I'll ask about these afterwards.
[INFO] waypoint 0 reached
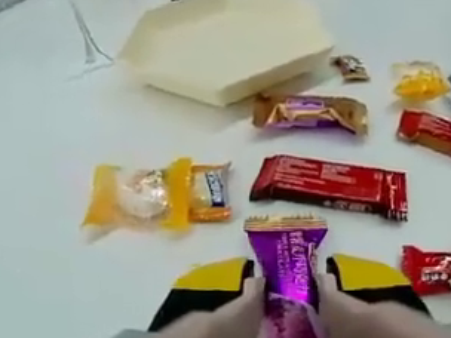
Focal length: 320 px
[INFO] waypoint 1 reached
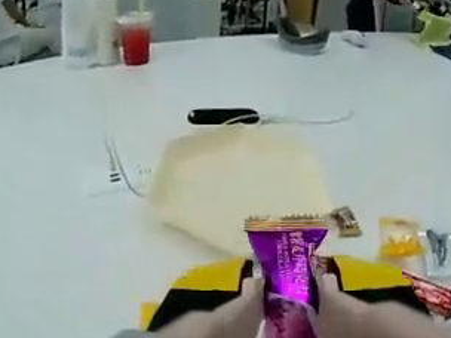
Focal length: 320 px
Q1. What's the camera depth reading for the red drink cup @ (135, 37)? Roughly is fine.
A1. approx. 68 cm

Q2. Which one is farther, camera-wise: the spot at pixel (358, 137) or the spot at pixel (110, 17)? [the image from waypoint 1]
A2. the spot at pixel (110, 17)

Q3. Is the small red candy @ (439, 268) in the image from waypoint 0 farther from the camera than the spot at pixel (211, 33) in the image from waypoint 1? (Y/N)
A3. N

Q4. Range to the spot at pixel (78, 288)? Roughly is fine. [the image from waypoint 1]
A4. approx. 27 cm

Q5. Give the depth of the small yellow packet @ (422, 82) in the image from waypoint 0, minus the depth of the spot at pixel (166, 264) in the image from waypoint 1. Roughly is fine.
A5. -9 cm

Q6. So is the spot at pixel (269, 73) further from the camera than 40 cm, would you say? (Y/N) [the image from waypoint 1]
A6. Y

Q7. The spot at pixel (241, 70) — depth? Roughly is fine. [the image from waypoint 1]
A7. approx. 71 cm

